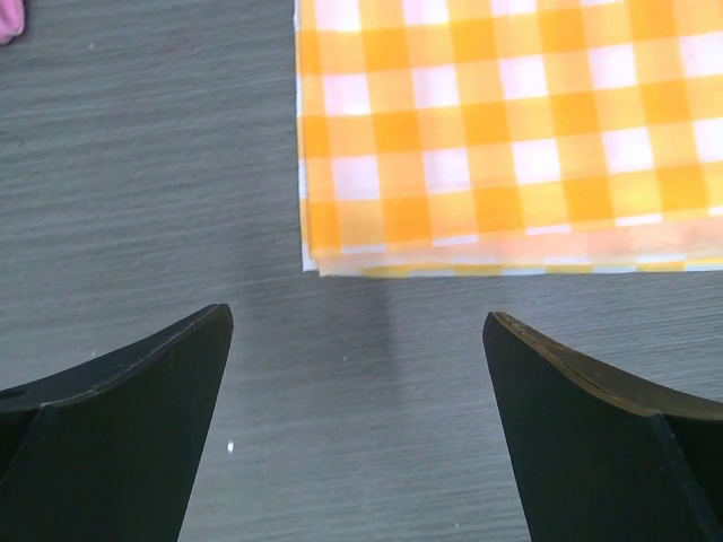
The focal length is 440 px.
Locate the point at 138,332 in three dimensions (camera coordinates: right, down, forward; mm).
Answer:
(-130, 36, 254)

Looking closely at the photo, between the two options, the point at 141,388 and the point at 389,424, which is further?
the point at 389,424

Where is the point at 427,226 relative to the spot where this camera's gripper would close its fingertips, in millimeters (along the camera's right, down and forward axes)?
(39, -43, 99)

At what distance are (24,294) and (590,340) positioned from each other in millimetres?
329

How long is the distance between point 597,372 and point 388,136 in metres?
0.191

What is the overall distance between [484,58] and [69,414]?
266 mm

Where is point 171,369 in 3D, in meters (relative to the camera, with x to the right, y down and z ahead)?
(-0.046, 0.024, 0.106)

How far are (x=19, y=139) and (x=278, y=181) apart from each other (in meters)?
0.159

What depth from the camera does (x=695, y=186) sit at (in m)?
0.249

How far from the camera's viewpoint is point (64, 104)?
264 millimetres

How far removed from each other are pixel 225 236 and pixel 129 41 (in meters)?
0.135

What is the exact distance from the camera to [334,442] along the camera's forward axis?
0.815 feet

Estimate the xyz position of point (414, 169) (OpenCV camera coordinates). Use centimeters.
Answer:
(2.9, -5.7, 25.1)

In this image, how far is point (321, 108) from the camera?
255 mm

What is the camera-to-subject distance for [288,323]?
253 mm

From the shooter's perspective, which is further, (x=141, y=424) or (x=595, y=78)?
(x=595, y=78)

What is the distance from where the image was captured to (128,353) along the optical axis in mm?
100

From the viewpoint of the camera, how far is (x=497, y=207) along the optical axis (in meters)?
0.250

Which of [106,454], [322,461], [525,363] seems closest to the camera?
[106,454]

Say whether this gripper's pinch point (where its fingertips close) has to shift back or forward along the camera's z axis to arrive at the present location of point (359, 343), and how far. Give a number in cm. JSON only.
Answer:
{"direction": "forward", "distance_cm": 10.3}

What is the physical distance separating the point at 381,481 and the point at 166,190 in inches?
8.20

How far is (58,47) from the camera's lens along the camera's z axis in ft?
0.873

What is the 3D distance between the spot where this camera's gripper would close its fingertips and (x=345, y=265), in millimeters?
97

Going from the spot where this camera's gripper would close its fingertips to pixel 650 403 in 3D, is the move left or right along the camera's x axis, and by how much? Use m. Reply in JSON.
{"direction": "right", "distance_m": 0.051}

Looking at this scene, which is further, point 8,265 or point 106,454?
point 8,265

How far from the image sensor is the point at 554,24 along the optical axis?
0.844ft

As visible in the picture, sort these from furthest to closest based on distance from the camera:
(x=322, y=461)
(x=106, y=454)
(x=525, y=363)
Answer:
(x=322, y=461) > (x=525, y=363) > (x=106, y=454)
